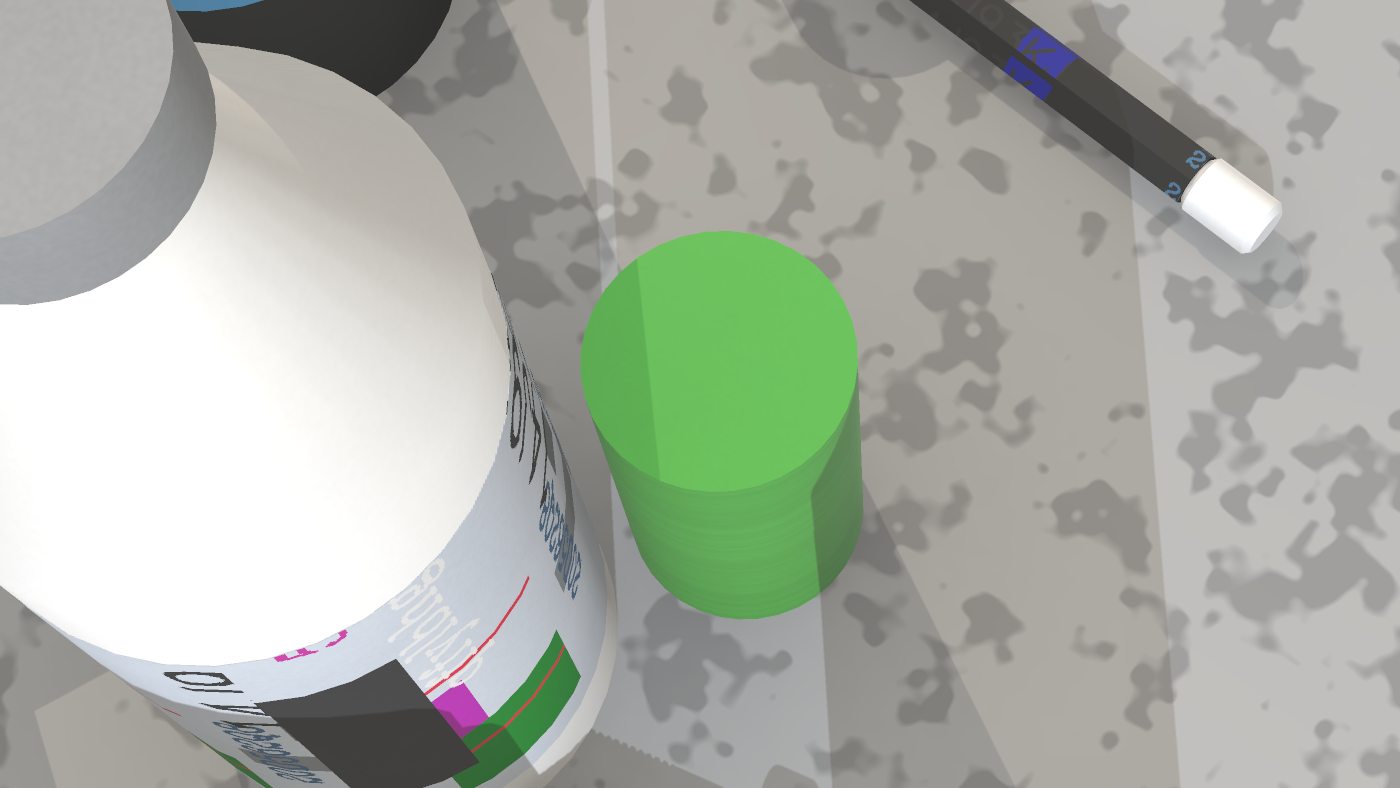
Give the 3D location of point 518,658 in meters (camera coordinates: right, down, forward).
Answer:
(-0.022, 0.032, 0.301)

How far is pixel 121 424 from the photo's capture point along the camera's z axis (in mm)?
216

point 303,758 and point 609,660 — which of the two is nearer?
point 303,758

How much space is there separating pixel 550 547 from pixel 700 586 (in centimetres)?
5.6

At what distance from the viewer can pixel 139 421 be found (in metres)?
0.216

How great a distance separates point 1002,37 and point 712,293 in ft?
0.303

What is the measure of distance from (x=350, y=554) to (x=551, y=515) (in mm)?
59

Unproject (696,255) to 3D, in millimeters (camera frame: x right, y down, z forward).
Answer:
(0, -18, 312)

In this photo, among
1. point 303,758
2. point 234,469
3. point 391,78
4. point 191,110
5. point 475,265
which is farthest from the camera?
point 391,78

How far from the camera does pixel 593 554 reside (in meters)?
0.333

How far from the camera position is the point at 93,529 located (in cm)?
22.5

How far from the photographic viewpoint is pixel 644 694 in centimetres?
35.8

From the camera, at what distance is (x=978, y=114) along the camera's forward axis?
1.263 feet

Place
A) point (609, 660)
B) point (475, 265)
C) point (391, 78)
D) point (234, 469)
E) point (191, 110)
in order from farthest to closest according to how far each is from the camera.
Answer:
point (391, 78)
point (609, 660)
point (475, 265)
point (234, 469)
point (191, 110)

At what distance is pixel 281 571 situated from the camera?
0.232m

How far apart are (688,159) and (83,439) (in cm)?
18.2

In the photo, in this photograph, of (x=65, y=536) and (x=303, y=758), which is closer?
(x=65, y=536)

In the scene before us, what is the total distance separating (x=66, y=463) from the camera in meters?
0.219

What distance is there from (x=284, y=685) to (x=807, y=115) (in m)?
0.158

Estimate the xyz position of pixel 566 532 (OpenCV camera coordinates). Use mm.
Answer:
(-16, 17, 305)

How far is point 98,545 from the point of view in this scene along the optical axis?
0.227 m
